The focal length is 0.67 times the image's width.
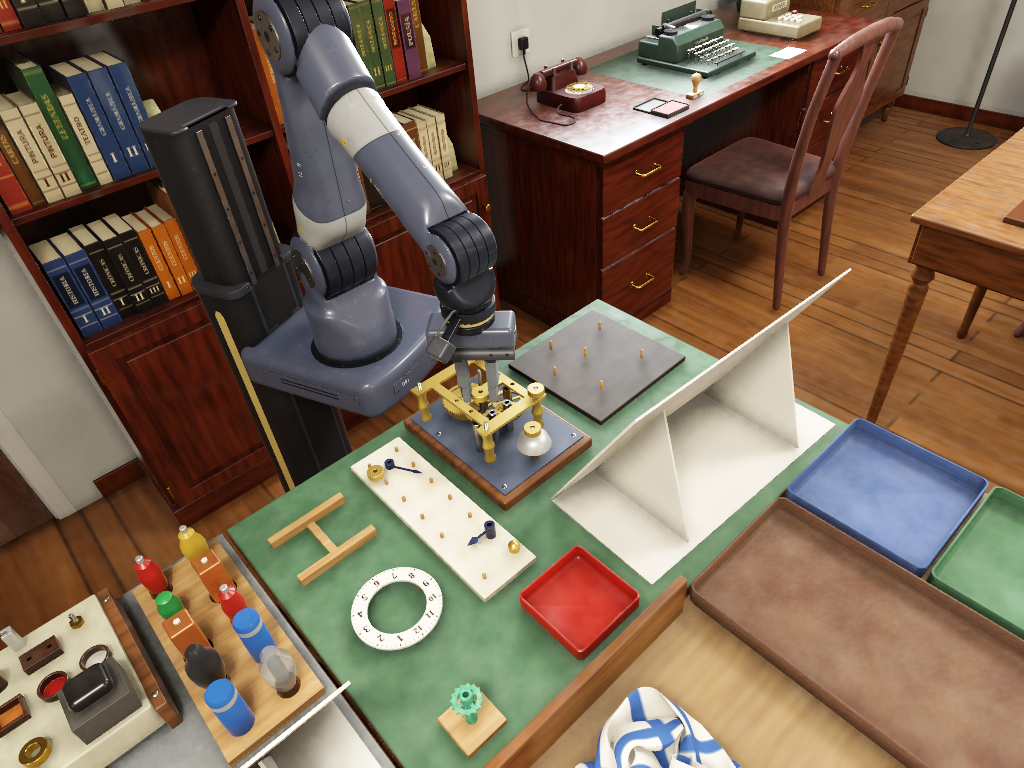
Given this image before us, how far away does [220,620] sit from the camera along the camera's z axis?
2.926 ft

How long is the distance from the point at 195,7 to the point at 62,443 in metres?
1.26

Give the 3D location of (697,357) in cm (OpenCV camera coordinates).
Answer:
(32.7, -4.7, 123.5)

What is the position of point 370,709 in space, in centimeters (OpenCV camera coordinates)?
(-16.3, 37.4, 80.4)

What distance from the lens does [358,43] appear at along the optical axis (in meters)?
1.79

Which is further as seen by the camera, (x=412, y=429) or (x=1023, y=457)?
(x=1023, y=457)

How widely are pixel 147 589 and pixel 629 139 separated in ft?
5.74

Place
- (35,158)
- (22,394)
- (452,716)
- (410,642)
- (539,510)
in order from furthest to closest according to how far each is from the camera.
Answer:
(22,394), (35,158), (539,510), (410,642), (452,716)

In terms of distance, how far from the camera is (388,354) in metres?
1.20

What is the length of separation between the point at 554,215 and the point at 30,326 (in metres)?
1.55

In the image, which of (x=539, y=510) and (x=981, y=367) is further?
(x=981, y=367)

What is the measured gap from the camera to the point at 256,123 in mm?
1772

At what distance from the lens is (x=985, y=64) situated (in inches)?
143.40

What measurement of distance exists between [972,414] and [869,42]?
1.18 metres

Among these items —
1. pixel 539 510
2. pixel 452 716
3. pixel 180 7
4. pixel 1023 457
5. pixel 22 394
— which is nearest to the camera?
pixel 452 716

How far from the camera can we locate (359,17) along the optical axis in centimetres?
176.4

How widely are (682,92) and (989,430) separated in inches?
56.61

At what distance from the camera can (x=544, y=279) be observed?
257.7cm

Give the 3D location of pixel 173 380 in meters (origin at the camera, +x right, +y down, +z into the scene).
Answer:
(-0.878, -0.009, 1.814)

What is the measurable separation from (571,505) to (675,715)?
1.047 ft

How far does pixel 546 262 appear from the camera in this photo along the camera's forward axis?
8.257 feet

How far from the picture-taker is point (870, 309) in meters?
2.62

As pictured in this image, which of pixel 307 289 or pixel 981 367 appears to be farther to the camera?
pixel 981 367
